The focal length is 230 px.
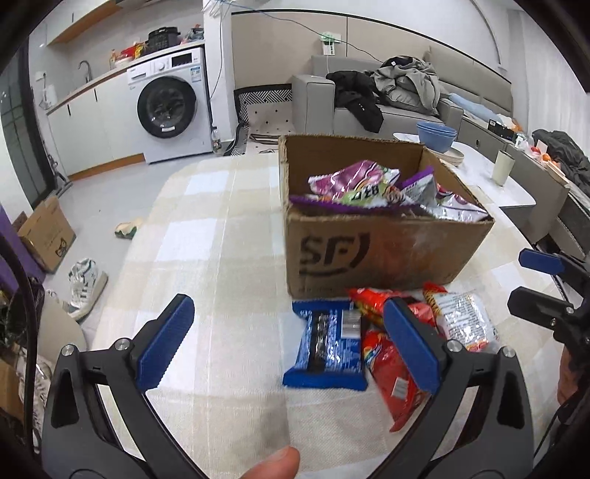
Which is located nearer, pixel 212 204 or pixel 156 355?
pixel 156 355

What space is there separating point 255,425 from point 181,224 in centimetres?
35.7

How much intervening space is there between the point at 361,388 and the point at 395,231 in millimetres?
169

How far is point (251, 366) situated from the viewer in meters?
0.222

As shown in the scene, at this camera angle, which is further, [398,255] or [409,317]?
[398,255]

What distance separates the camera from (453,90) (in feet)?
8.077

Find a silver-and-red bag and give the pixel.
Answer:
[461,316]

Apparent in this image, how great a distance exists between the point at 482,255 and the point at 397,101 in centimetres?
277.7

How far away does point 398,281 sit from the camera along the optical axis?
256 mm

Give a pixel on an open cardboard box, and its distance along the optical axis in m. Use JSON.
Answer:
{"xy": [384, 254], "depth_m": 0.221}

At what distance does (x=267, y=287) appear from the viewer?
0.303 m

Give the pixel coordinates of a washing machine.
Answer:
[170, 107]

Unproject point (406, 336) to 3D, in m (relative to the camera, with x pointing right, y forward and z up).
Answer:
(0.052, 0.087, -0.047)

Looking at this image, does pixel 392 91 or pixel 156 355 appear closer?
pixel 156 355

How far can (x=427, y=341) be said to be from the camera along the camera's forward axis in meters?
0.071

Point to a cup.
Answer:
(503,168)

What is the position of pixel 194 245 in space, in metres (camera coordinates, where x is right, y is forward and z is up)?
(-0.160, 0.361, -0.020)

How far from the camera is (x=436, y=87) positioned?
2.066 m

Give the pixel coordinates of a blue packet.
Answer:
[328, 346]

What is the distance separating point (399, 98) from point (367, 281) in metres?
2.971

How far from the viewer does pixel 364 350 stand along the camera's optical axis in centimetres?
21.3

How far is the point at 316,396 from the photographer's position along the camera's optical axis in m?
0.196

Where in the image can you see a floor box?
(45,236)
